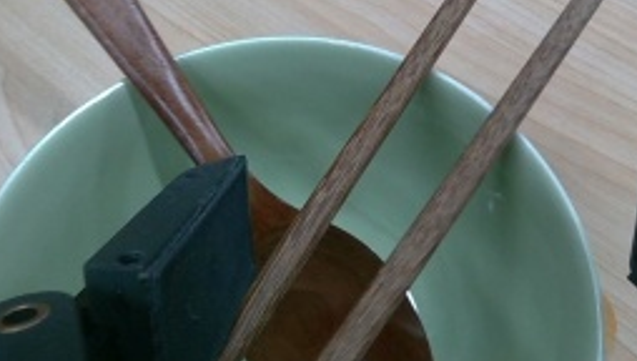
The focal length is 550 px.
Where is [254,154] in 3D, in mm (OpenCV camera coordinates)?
(-17, -8, 158)

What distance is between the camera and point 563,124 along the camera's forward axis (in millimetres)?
206

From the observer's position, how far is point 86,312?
70 mm

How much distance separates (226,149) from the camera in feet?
0.425

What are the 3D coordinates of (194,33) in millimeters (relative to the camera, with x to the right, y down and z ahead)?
(-50, -61, 230)

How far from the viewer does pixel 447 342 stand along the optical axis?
147 mm

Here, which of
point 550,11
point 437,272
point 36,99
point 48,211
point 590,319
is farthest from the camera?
point 550,11

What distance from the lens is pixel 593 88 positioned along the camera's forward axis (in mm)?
215

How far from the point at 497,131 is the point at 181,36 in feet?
0.516

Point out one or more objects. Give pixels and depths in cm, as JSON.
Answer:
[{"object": "green bowl", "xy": [520, 256], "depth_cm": 12.5}]

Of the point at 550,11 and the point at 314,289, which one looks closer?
the point at 314,289

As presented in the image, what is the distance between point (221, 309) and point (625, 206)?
6.42 inches

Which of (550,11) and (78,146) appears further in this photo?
(550,11)

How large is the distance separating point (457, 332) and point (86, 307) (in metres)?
0.102

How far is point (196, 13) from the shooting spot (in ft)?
0.774

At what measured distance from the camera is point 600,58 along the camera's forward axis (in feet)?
0.732

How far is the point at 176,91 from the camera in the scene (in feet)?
0.417

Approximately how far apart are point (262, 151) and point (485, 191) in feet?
0.208
